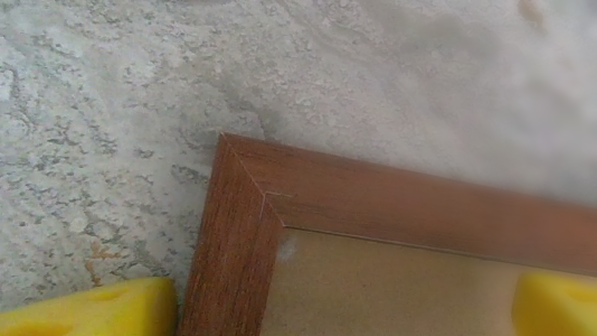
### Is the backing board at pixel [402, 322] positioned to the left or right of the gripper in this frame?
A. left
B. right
B.

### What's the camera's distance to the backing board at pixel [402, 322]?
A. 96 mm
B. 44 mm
A.

